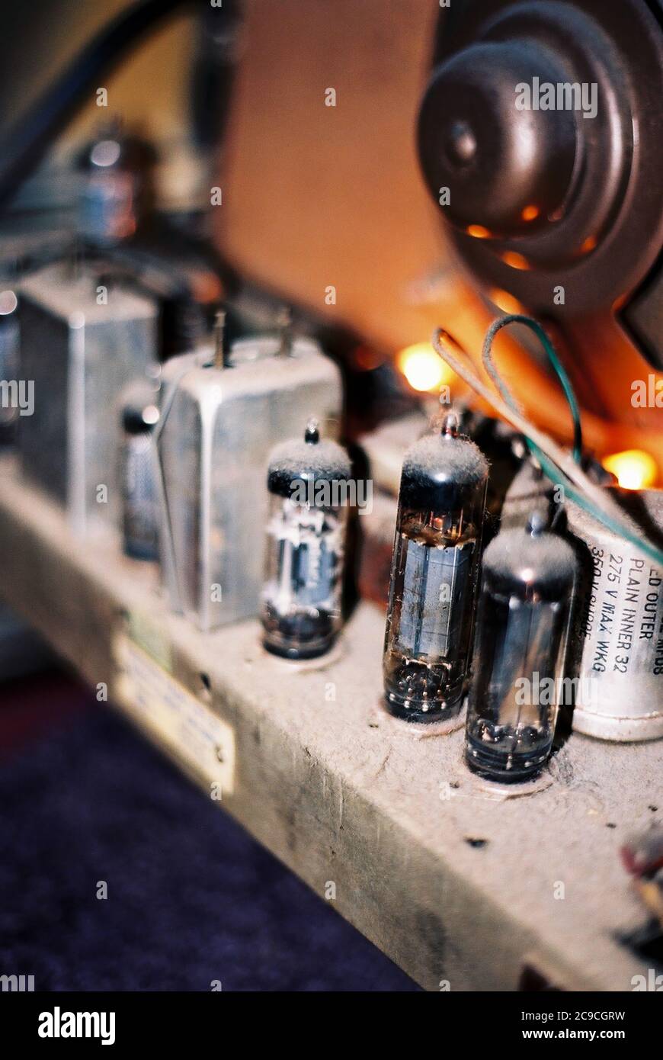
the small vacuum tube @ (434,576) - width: 1.9 cm.
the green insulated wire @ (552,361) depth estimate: 36.8 cm.
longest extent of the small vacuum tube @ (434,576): 6.9 cm.
